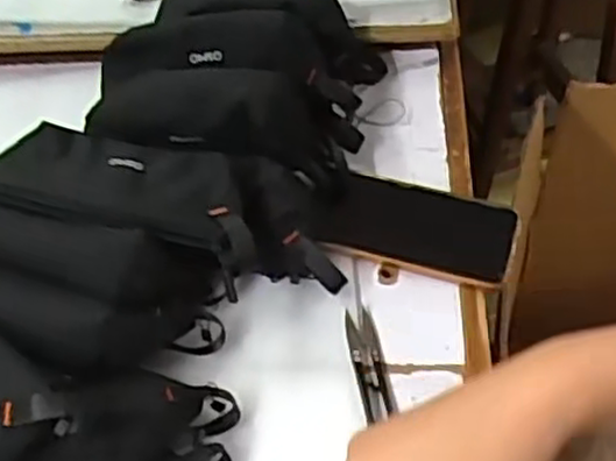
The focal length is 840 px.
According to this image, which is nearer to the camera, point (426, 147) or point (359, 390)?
point (359, 390)

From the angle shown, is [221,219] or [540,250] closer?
[221,219]

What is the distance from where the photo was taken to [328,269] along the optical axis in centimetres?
61.9

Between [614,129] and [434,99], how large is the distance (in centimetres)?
36.4

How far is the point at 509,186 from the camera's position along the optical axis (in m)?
1.472

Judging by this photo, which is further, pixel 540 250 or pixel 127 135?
pixel 540 250

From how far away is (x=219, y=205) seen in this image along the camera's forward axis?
58.8 cm

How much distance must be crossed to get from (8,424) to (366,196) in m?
0.326

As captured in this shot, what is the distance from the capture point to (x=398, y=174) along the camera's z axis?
696mm

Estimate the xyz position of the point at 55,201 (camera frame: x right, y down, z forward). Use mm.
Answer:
(-179, -20, 596)

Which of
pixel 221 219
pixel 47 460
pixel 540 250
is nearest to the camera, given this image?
pixel 47 460

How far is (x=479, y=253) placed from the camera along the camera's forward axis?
0.661m

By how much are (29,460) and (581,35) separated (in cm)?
159.8

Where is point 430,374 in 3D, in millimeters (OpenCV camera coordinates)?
(86, 101, 589)

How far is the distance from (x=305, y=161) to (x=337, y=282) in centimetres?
10.5

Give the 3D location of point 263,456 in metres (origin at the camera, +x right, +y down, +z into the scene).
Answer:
(-0.029, 0.151, 0.560)

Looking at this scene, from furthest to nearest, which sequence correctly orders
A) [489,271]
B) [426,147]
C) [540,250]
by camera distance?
[540,250], [426,147], [489,271]

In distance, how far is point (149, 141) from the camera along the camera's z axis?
0.654m

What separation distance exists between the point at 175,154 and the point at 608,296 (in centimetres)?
81.9

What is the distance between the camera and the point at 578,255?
46.83 inches

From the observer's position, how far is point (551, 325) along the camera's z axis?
126.5cm

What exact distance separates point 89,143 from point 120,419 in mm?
224

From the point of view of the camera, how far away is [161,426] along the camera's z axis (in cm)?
53.6
